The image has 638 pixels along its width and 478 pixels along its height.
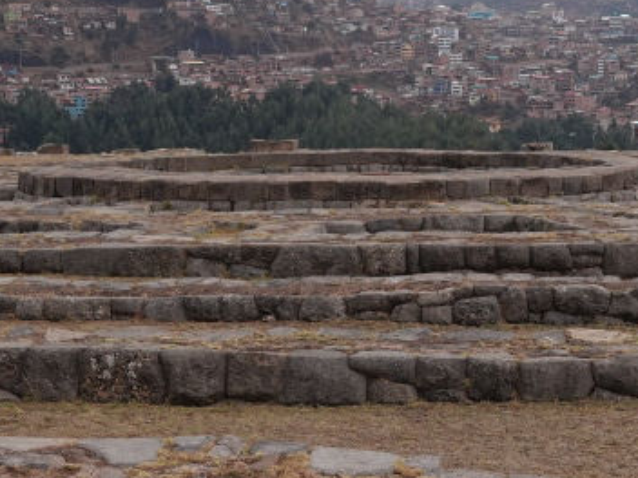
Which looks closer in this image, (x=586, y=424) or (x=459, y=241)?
(x=586, y=424)

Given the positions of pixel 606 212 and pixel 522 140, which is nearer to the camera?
pixel 606 212

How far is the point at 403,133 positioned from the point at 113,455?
145 ft

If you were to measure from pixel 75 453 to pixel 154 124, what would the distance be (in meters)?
52.4

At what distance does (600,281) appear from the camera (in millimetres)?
10748

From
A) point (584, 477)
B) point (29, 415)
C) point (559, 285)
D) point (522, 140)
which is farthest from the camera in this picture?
point (522, 140)

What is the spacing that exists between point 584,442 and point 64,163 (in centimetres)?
1984

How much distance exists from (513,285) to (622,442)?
10.5ft

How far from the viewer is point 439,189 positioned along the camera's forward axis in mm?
18051

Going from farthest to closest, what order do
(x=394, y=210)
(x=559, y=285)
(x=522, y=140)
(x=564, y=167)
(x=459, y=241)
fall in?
1. (x=522, y=140)
2. (x=564, y=167)
3. (x=394, y=210)
4. (x=459, y=241)
5. (x=559, y=285)

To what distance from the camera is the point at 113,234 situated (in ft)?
46.7

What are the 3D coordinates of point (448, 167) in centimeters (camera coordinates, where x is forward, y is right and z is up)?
(2581, 279, 154)

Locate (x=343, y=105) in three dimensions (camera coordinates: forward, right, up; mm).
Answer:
(57536, 1180, 6365)

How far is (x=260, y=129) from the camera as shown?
183 feet

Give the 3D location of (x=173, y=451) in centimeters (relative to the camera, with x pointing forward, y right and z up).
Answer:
(662, -81, -118)

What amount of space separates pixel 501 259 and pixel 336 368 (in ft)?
13.1

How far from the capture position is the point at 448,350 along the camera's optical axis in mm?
8756

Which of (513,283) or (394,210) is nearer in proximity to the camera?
(513,283)

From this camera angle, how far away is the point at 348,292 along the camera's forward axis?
34.2 feet

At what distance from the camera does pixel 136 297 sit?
10412 mm

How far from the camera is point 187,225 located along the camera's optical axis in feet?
49.5

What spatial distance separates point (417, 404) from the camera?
834 centimetres

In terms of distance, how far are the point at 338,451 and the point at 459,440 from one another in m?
1.10
